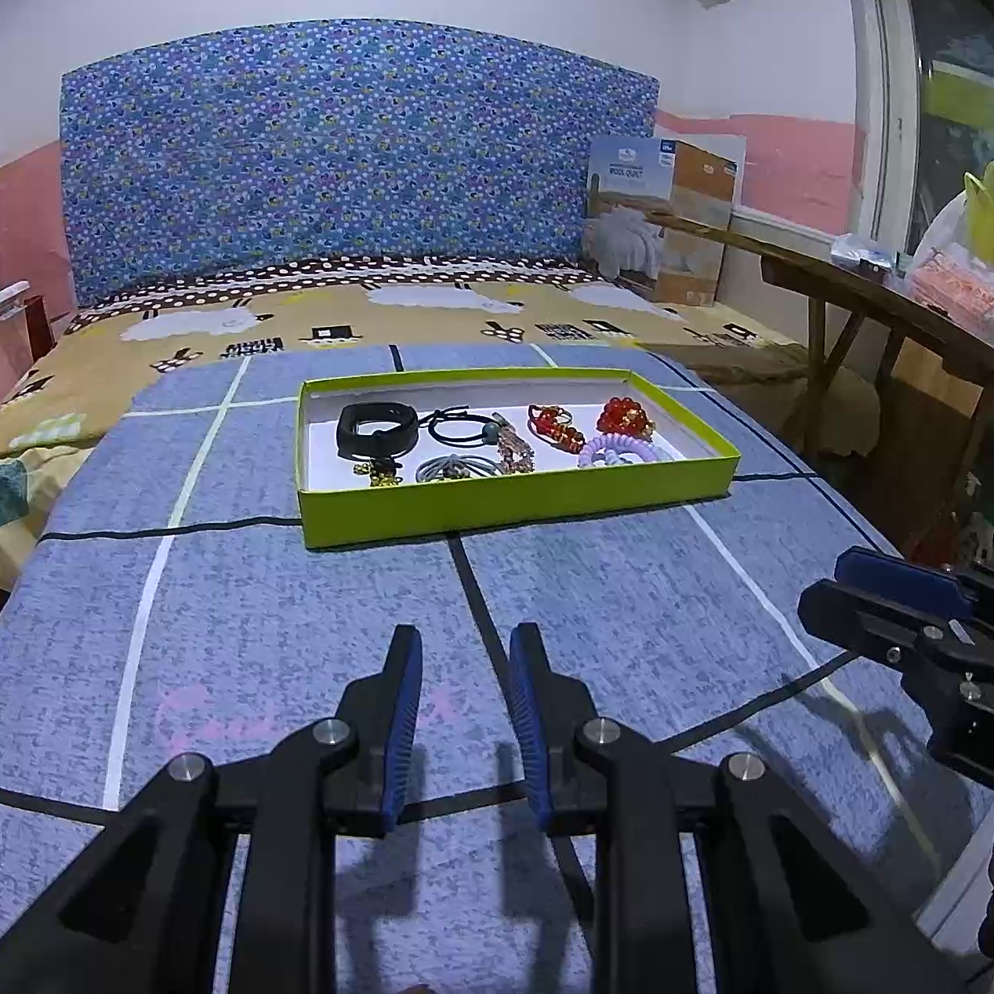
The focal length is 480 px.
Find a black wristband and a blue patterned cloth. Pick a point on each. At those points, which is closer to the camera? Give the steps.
Black wristband: pixel (385, 444), depth ≈ 29.4 cm
Blue patterned cloth: pixel (276, 143), depth ≈ 98.4 cm
Compare the depths: 29.4 < 98.4
Closer: black wristband
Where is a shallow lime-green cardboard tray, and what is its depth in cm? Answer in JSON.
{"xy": [437, 507], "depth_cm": 23.5}
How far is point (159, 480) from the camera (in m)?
0.27
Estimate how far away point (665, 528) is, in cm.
26.8
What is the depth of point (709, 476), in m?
0.28
